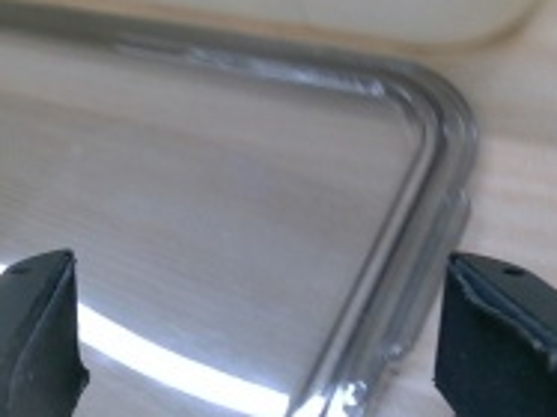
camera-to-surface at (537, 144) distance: 16.0 centimeters
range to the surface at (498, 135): 16.4 centimeters
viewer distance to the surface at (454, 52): 18.2 centimeters
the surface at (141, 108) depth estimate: 19.5 centimeters
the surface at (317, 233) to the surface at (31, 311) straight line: 8.9 centimeters
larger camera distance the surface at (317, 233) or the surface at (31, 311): the surface at (317, 233)
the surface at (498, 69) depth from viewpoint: 17.6 centimeters
